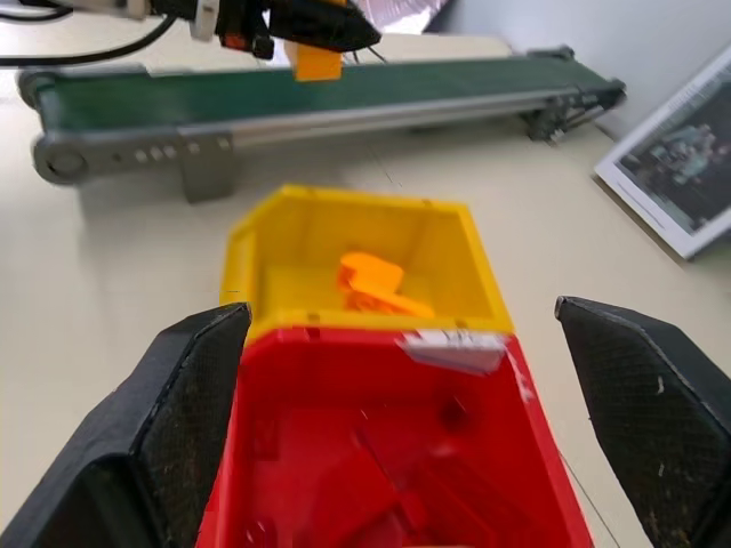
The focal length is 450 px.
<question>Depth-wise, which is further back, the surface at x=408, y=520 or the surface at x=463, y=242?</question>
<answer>surface at x=463, y=242</answer>
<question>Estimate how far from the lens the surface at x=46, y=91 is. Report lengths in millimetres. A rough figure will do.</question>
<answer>348</answer>
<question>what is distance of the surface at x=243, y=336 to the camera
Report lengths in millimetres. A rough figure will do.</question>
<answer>92</answer>
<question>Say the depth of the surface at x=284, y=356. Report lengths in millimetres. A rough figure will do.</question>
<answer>233</answer>
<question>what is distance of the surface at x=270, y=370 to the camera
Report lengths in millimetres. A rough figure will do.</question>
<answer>241</answer>
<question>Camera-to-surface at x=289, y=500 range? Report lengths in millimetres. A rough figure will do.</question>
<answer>241</answer>
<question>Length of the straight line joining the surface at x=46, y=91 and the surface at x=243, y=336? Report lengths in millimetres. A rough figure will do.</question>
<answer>373</answer>
